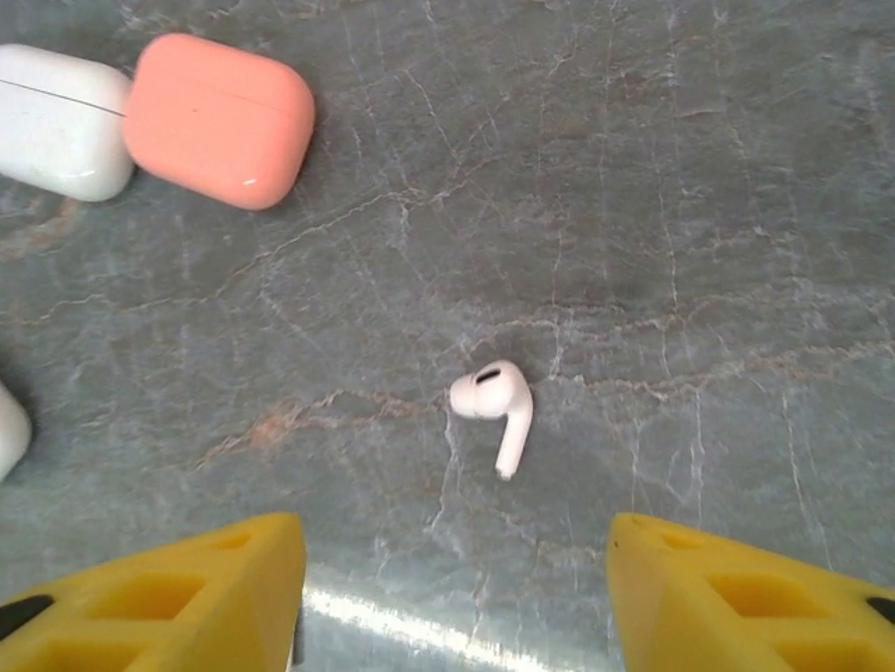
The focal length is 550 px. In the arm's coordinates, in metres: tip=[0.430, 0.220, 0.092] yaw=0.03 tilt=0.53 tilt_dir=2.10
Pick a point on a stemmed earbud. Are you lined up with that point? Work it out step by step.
Stemmed earbud: pixel (492, 409)
Where the gripper would land: (514, 457)
Offset right in the image: about -0.006 m
Offset up in the image: about 0.014 m
Image right, in the arm's axes = (cos(yaw), sin(yaw)) = (cos(0.03), sin(0.03)) = (1.000, 0.030)
Image up, in the arm's axes = (-sin(yaw), cos(yaw)) = (-0.030, 1.000)
Move = offset right * image right + offset up * image up = -0.006 * (1.000, 0.030) + 0.014 * (-0.030, 1.000) = (-0.006, 0.014) m
Goal = tip + move = (0.430, 0.220) + (-0.006, 0.014) = (0.424, 0.234) m
Distance to move = sqrt((-0.006)^2 + 0.014^2) = 0.015 m
Lined up (within 0.02 m)? 0.015 < 0.02, so yes
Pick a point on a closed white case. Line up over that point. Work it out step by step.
Closed white case: pixel (56, 119)
Where the gripper would land: (514, 457)
Offset right in the image: about -0.145 m
Offset up in the image: about 0.103 m
Image right, in the arm's axes = (cos(yaw), sin(yaw)) = (cos(0.03), sin(0.03)) = (1.000, 0.030)
Image up, in the arm's axes = (-sin(yaw), cos(yaw)) = (-0.030, 1.000)
Move = offset right * image right + offset up * image up = -0.145 * (1.000, 0.030) + 0.103 * (-0.030, 1.000) = (-0.148, 0.099) m
Goal = tip + move = (0.430, 0.220) + (-0.148, 0.099) = (0.282, 0.319) m
Distance to move = sqrt((-0.148)^2 + 0.099^2) = 0.178 m
Lined up before moving (within 0.02 m)? 0.178 >= 0.02, so no
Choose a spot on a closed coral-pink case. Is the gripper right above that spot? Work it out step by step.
Closed coral-pink case: pixel (217, 119)
Where the gripper would land: (514, 457)
Offset right in the image: about -0.084 m
Offset up in the image: about 0.098 m
Image right, in the arm's axes = (cos(yaw), sin(yaw)) = (cos(0.03), sin(0.03)) = (1.000, 0.030)
Image up, in the arm's axes = (-sin(yaw), cos(yaw)) = (-0.030, 1.000)
Move = offset right * image right + offset up * image up = -0.084 * (1.000, 0.030) + 0.098 * (-0.030, 1.000) = (-0.087, 0.095) m
Goal = tip + move = (0.430, 0.220) + (-0.087, 0.095) = (0.343, 0.315) m
Distance to move = sqrt((-0.087)^2 + 0.095^2) = 0.129 m
Lined up (within 0.02 m)? 0.129 >= 0.02, so no
